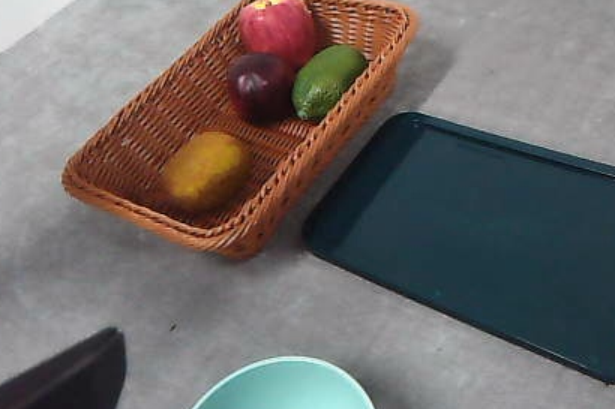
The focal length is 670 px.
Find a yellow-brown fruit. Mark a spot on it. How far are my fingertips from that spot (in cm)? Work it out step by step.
Where the fingertips would meet: at (379, 347), depth ≈ 12.3 cm
Yellow-brown fruit: at (206, 171), depth ≈ 52.5 cm
Forward = object depth − fingertip depth = 52.5 − 12.3 = 40.2 cm
Right of the fingertips ≈ -13.1 cm
Down from the fingertips ≈ -4.0 cm
Straight-line distance = √(forward² + right² + down²) = √(40.2² + (-13.1)² + (-4.0)²) = 42.5 cm
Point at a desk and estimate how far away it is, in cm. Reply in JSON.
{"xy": [602, 8], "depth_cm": 64.6}
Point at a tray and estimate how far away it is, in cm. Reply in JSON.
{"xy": [512, 240], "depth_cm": 48.2}
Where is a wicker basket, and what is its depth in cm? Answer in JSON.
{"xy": [137, 174], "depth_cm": 59.0}
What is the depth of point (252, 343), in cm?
47.4
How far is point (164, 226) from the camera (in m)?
0.483
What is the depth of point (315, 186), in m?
0.562
